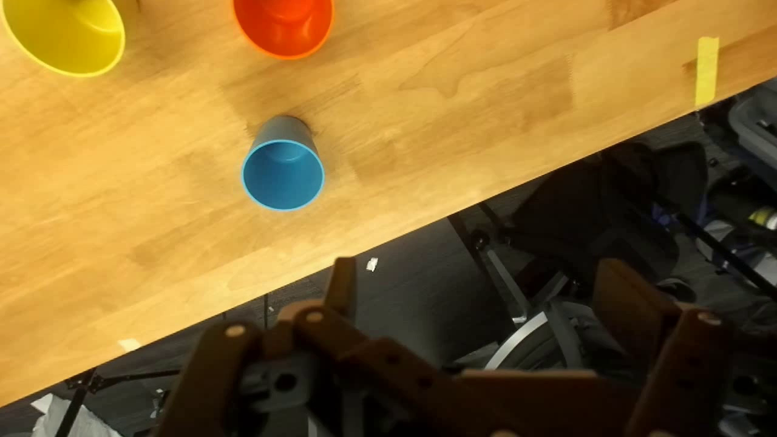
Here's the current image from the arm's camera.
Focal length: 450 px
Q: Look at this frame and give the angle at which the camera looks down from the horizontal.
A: 53 deg
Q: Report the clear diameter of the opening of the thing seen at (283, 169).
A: 7.3 cm
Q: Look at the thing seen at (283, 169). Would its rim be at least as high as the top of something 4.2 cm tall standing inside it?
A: yes
